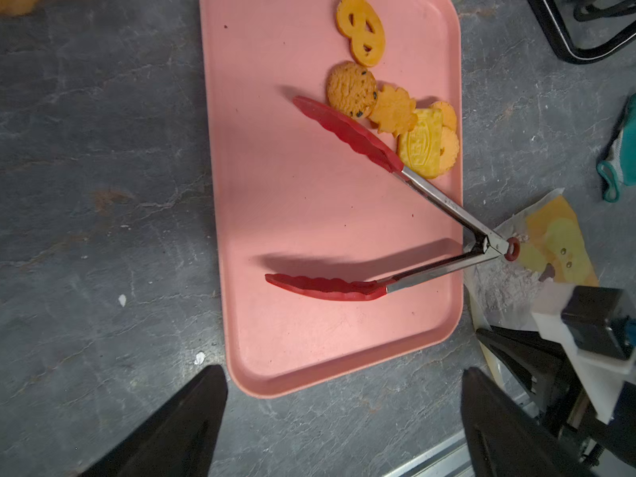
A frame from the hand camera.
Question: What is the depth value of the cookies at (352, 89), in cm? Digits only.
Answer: 20.1

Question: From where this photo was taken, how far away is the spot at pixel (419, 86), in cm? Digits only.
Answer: 23.6

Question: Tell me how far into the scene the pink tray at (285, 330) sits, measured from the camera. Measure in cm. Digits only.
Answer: 20.9

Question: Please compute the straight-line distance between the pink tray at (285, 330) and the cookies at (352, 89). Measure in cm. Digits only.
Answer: 18.1

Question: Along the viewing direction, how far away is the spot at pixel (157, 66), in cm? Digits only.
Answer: 17.1

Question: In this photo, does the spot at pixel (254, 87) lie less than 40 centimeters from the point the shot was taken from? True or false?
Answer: true

